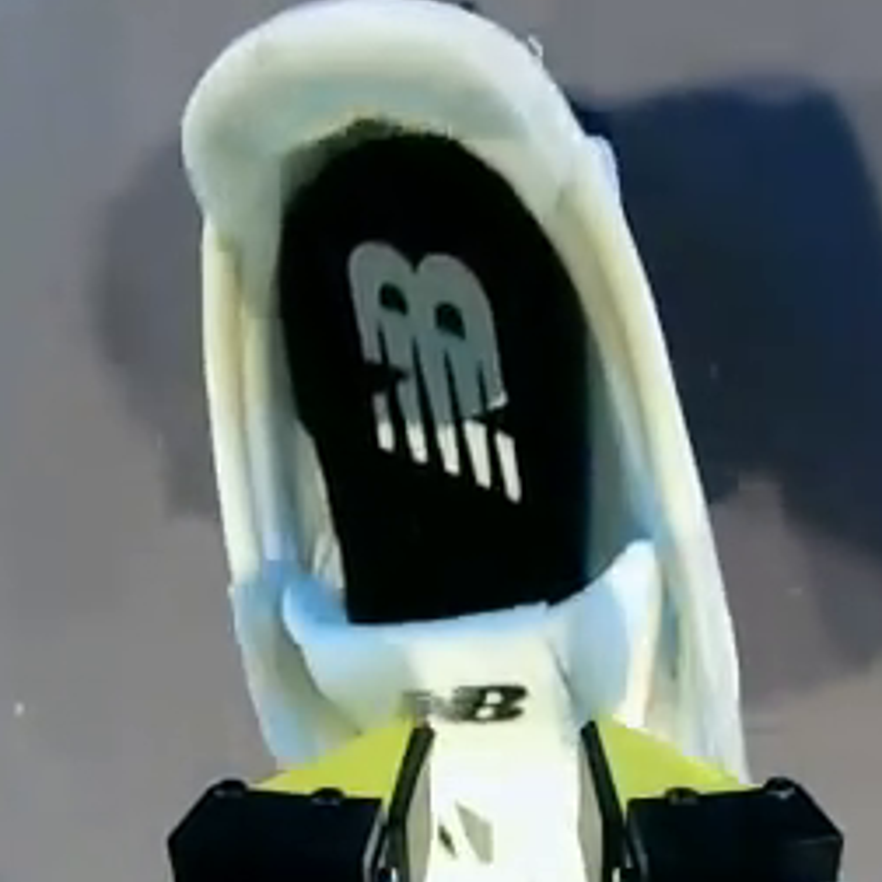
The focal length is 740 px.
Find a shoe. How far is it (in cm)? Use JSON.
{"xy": [533, 435], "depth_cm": 15.8}
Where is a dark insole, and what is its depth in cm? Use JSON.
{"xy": [432, 323], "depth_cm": 15.2}
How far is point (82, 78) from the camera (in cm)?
17.3
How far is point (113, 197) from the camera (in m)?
0.18
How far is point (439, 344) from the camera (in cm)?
15.3
